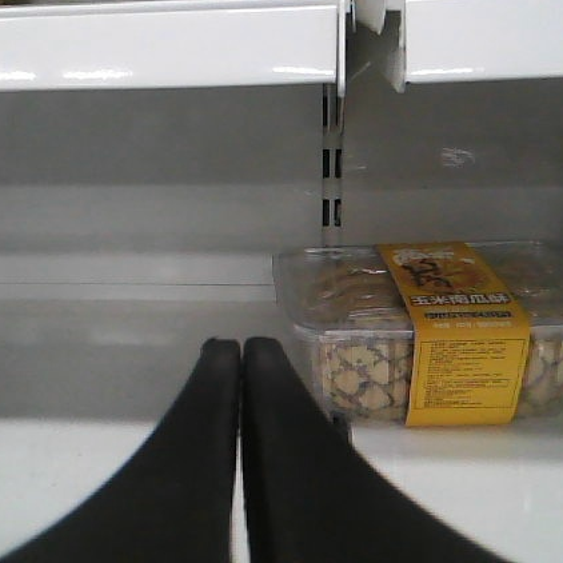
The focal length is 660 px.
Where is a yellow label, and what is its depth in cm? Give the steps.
Position in the image: (472, 330)
Edges: (416, 338), (528, 320)
Size in the image = √((528 - 416)² + (338 - 320)²) = 113 px
True size ≈ 7.2 cm
Depth = focal length · true size / size in the image = 660 · 7.2 / 113 = 42.1 cm
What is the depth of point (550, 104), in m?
0.579
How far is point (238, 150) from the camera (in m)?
0.630
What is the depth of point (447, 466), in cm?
43.4
